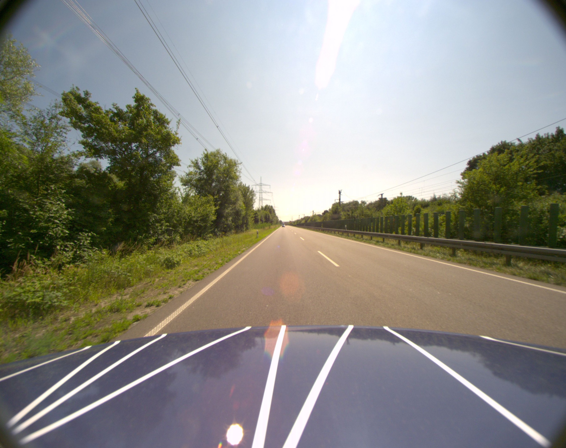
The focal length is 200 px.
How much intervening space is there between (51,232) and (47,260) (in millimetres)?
1117

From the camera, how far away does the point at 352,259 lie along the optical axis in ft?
29.7

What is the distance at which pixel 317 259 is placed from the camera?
30.2ft

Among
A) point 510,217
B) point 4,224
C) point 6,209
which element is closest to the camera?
point 4,224

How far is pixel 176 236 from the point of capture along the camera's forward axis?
13.4m

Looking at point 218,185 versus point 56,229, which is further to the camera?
point 218,185

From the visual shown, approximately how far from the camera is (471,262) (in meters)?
7.40

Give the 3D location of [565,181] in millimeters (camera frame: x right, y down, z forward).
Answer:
(39252, -6225, 27704)

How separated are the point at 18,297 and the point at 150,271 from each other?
2828 millimetres

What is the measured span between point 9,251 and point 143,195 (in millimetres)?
5258

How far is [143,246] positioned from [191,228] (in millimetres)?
8553

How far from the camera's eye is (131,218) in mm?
10361

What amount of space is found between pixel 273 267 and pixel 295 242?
1019cm

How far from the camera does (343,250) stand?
38.8ft

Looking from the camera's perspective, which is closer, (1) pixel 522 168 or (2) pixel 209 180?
(1) pixel 522 168

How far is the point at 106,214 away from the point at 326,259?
957 centimetres

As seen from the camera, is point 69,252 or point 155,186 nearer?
point 69,252

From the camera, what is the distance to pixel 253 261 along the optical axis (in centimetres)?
914

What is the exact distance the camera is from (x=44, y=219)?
6132 mm

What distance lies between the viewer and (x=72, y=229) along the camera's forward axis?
707 centimetres

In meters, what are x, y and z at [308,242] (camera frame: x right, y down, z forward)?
(2.13, 1.40, 17.45)

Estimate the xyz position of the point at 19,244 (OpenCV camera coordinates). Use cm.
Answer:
(-758, 53, 568)

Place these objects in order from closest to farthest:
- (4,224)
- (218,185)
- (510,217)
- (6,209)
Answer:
1. (4,224)
2. (6,209)
3. (510,217)
4. (218,185)
